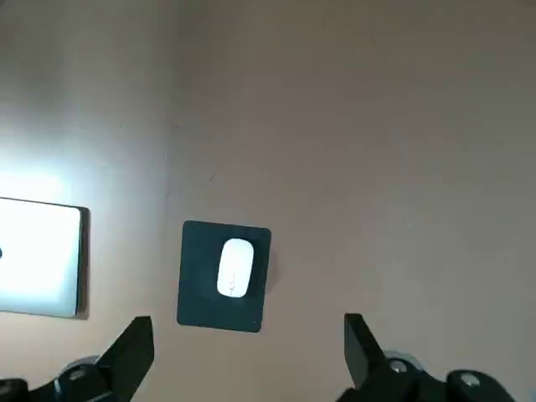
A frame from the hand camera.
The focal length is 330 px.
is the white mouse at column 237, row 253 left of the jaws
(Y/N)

Y.

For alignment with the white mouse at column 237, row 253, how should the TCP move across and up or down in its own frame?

49 mm to the left and 84 mm down.

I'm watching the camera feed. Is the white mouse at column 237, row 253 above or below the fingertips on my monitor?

Above.

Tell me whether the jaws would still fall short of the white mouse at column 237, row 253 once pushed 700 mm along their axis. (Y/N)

N.

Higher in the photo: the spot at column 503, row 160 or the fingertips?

The spot at column 503, row 160.

